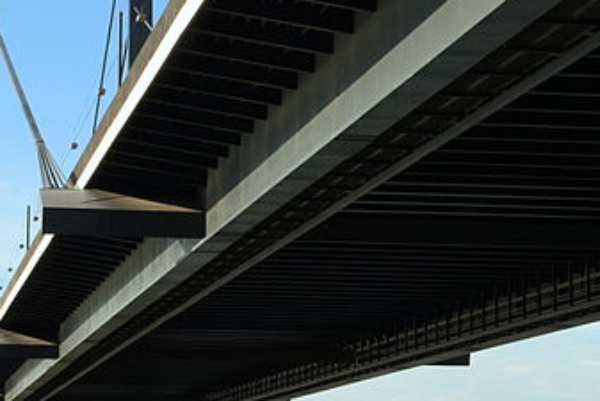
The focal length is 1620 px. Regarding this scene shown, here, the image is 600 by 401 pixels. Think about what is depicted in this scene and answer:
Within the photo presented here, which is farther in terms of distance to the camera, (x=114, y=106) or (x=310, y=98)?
(x=114, y=106)

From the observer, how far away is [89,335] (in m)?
36.5

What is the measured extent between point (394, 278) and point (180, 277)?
6546mm

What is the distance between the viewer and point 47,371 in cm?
4478

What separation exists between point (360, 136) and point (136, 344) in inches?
992

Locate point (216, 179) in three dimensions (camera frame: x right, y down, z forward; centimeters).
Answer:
(-122, -31, 2357)

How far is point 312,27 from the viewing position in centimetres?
1602

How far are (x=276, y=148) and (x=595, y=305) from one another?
1150cm

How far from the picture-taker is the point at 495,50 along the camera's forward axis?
13.5 meters

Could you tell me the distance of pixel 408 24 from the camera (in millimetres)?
14490

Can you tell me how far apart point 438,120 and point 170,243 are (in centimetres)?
1108

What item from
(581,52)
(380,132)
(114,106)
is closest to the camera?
(581,52)

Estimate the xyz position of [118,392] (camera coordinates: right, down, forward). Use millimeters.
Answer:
(-6453, 6834, 57345)

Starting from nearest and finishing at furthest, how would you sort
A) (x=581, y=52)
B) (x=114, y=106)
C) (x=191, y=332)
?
(x=581, y=52)
(x=114, y=106)
(x=191, y=332)

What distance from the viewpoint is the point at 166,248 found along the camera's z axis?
88.6ft

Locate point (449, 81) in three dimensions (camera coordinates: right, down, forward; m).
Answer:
(1.30, -1.04, 14.18)

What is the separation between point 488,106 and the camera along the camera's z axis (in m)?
15.5

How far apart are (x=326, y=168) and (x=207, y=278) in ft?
33.4

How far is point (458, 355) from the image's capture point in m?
39.9

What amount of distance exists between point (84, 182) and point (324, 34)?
27.8 feet

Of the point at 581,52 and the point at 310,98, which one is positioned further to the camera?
the point at 310,98

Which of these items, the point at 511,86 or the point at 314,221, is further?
the point at 314,221

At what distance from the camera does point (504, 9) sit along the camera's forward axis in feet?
39.6
